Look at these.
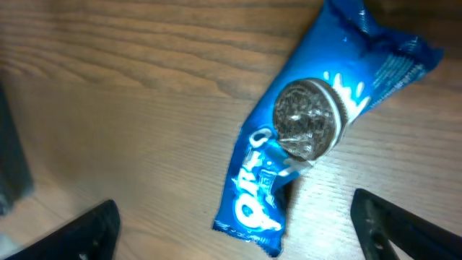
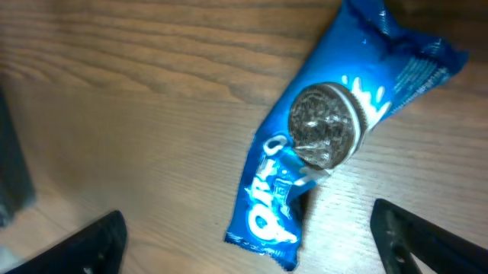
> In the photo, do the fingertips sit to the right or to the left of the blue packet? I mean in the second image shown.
Left
